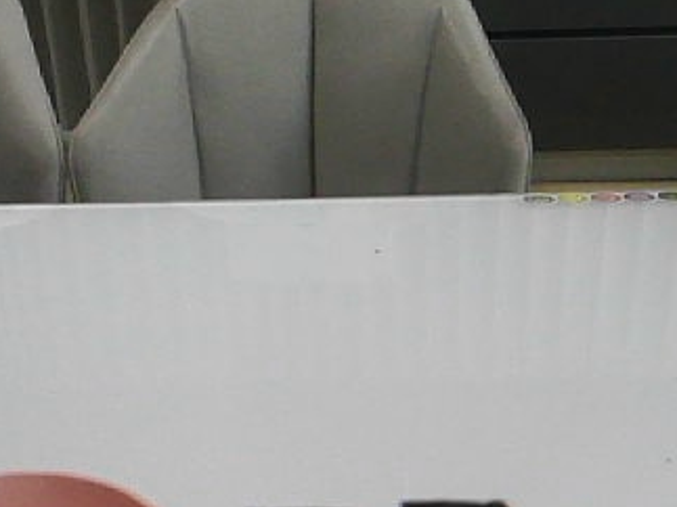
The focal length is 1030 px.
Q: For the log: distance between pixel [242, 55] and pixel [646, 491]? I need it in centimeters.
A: approx. 79.6 centimeters
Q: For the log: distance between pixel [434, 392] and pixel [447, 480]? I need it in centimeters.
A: approx. 8.6 centimeters
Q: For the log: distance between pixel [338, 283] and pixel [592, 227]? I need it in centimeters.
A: approx. 21.8 centimeters
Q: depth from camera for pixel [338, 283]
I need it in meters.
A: approx. 0.703 meters
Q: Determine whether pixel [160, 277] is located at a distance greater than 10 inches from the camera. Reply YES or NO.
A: YES
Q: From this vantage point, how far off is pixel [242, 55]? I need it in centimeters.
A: approx. 114.6 centimeters
